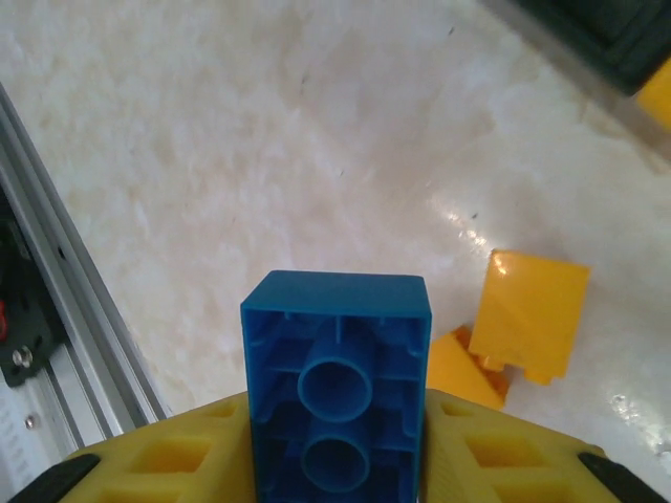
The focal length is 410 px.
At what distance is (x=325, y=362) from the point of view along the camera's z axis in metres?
0.07

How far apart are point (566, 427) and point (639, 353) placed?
0.04 meters

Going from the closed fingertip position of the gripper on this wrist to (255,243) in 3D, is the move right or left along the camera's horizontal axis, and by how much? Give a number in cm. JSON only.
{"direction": "left", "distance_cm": 4.6}

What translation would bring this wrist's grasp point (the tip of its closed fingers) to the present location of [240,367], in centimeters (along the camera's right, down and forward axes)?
(-5.4, 2.7, 13.8)

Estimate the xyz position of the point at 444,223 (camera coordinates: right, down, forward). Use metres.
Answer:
(0.049, -0.015, 0.188)

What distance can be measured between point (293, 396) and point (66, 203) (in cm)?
31.4

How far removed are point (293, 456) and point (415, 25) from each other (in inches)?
7.86

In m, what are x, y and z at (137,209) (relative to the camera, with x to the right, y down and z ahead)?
(-0.134, -0.032, 0.277)

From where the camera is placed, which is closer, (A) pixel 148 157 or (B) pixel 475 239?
(B) pixel 475 239

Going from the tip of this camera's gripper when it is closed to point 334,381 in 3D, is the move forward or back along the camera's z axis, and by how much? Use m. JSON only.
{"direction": "back", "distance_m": 0.018}

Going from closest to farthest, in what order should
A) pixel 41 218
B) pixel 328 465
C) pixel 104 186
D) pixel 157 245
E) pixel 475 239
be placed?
pixel 328 465, pixel 475 239, pixel 157 245, pixel 104 186, pixel 41 218

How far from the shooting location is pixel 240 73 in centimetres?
24.6

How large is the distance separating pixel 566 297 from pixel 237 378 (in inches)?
6.76

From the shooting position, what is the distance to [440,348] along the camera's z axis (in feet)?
0.51

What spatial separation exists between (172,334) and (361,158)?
15.8 cm

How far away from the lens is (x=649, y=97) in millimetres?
129

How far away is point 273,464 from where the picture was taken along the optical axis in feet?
0.26

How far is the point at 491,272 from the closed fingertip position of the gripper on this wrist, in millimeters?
83

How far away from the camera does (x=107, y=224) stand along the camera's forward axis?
0.29 meters

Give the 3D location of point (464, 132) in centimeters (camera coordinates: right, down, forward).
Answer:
(5.9, -5.6, 18.6)

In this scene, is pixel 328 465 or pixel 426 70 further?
pixel 426 70

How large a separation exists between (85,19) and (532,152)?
34.6cm

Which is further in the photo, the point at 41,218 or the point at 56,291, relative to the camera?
the point at 41,218

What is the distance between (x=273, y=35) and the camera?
238 mm

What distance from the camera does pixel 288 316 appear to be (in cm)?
7.1

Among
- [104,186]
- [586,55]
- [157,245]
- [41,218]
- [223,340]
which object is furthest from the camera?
[41,218]

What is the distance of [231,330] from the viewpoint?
9.28 inches
